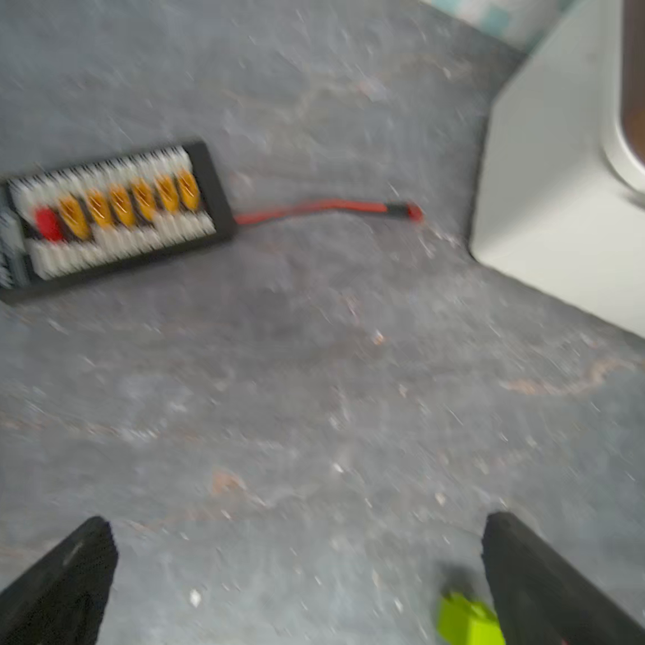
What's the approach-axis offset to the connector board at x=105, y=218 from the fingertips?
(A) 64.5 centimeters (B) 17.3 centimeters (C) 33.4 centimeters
B
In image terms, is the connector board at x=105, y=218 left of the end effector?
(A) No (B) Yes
B
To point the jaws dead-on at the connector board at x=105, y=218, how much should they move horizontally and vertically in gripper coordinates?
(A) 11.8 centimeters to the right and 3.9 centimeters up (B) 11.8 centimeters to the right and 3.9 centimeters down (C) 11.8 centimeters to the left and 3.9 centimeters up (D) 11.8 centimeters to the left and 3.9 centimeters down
C
